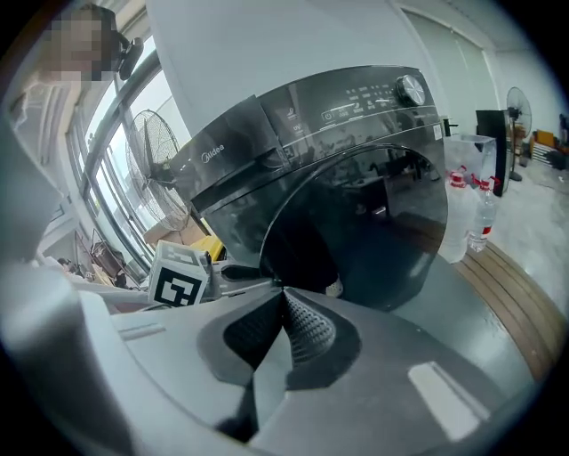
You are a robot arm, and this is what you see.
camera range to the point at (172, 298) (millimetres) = 127
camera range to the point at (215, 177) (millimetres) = 206
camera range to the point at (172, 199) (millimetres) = 703
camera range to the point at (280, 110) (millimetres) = 168
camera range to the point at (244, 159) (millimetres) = 193
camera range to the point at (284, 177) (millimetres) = 214
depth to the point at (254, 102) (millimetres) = 157
